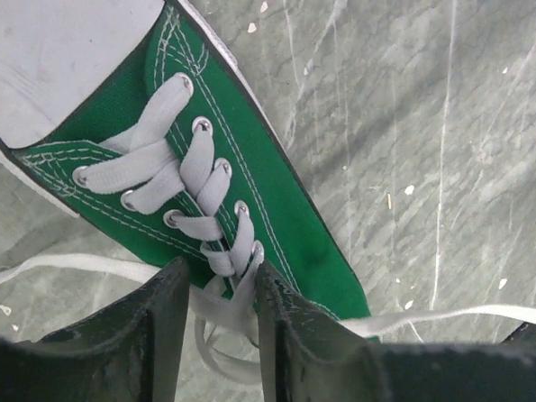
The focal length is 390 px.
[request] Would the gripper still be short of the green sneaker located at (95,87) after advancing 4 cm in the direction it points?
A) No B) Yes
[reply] A
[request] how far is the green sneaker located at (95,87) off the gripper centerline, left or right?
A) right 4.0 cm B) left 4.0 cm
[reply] B
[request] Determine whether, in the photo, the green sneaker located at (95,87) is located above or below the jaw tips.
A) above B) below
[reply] A
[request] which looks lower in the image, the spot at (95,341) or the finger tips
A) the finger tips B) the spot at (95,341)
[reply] B
